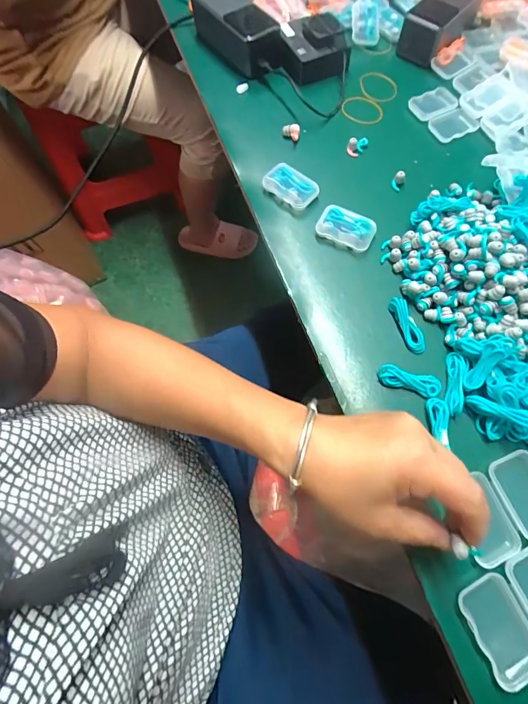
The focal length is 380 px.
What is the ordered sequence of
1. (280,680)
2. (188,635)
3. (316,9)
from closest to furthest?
(188,635) < (280,680) < (316,9)

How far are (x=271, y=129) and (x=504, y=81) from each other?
286 millimetres

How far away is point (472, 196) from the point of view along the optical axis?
0.359 metres

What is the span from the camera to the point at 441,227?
0.335m

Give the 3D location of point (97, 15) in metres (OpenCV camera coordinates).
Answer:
(-0.318, -0.650, 0.672)

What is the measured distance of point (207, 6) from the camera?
42.9 cm

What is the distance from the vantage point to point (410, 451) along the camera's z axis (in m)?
0.217

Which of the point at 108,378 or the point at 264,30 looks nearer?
the point at 108,378

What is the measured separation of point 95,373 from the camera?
28.6cm

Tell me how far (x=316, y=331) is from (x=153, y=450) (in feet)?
0.546

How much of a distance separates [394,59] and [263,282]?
29.94 inches

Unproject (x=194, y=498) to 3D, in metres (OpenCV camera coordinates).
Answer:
(-0.058, 0.123, 0.360)

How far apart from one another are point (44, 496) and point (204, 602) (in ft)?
0.608

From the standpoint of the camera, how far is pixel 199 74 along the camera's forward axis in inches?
18.53

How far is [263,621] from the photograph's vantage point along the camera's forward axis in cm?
39.9

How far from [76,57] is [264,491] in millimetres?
859

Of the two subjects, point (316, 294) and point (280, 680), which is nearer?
point (316, 294)

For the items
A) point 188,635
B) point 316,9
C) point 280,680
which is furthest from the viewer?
point 316,9

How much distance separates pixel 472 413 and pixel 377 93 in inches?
15.05

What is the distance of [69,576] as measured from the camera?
0.749 feet

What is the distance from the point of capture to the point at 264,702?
0.379m

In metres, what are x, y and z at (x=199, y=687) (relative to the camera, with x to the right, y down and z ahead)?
(-0.048, 0.266, 0.353)

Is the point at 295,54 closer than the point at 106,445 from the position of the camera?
No
